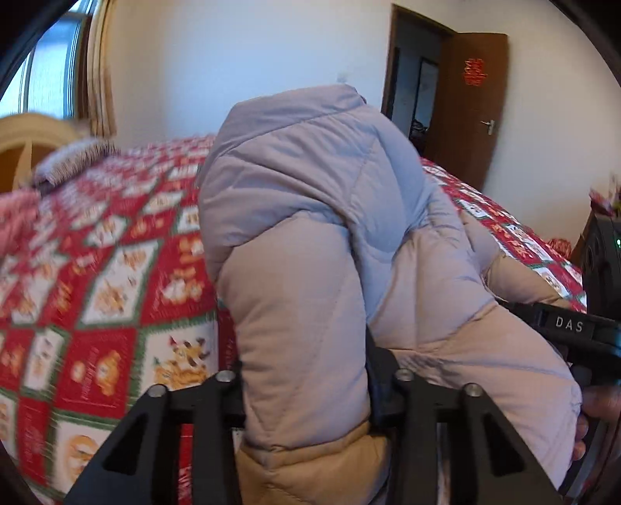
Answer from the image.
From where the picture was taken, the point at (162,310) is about 20 cm away.
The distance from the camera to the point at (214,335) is 19 cm.
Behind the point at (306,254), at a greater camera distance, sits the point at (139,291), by 13 cm.
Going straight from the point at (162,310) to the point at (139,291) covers 5 cm.
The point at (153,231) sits 31 cm from the camera.
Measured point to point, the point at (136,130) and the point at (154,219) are 198 cm apart.
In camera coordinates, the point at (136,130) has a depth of 139 cm.
